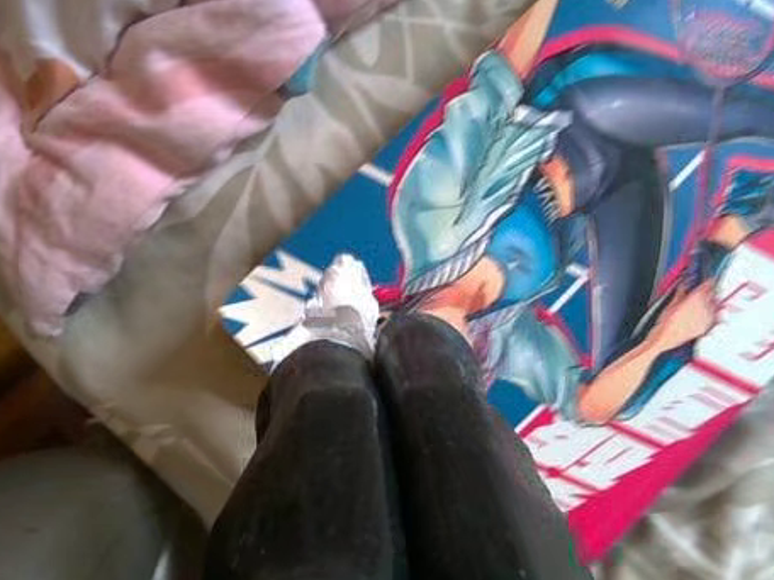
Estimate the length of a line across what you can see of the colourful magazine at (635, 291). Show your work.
True span ≈ 13.8 cm
Edge pixels: (445, 91), (744, 406)
Span in pixels = √((744 - 445)² + (406 - 91)²) = 434 px
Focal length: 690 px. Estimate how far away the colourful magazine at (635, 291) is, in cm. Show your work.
Distance from the camera = focal length × true span / span in pixels = 690 × 13.8 / 434 = 21.9 cm
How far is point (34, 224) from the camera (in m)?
0.207
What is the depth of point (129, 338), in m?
0.232
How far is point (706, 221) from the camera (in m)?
0.212
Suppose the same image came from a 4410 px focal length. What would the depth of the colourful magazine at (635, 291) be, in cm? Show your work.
Distance from the camera = focal length × true span / span in pixels = 4410 × 13.8 / 434 = 140.2 cm
